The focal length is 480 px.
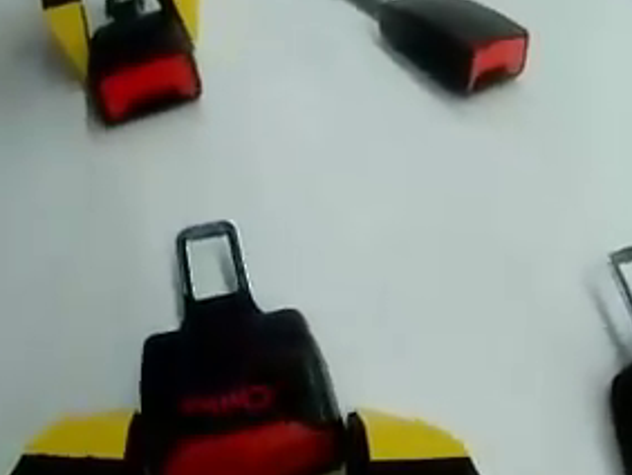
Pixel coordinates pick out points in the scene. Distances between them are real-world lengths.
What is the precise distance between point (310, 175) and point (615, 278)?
131 mm

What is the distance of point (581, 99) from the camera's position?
0.224 metres

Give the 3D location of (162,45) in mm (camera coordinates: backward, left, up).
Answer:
(-194, 67, 87)

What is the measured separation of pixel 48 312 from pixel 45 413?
3.8 cm

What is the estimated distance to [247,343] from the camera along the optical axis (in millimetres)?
123

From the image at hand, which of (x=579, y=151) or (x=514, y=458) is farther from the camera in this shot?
(x=579, y=151)

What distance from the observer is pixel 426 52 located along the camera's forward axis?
22.5 cm

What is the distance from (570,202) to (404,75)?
4.12 inches

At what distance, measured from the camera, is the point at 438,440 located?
0.093m

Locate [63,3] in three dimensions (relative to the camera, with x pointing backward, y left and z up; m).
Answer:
(-0.199, 0.127, 0.123)

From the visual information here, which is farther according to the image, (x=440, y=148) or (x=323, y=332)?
(x=440, y=148)

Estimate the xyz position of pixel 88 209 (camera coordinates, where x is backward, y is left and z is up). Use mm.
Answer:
(-175, 91, 11)

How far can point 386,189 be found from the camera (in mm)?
183

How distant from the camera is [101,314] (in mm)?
147

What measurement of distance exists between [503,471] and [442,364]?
4.0cm

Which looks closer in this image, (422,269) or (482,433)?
(482,433)

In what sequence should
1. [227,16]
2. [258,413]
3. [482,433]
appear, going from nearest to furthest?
[258,413] < [482,433] < [227,16]

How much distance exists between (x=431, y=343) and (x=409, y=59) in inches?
6.23

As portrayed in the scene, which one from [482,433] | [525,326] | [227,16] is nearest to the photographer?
[482,433]

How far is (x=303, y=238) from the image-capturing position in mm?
168

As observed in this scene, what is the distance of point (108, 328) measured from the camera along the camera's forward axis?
0.144 meters

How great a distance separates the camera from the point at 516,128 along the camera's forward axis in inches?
8.16

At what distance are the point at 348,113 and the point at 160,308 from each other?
0.394ft
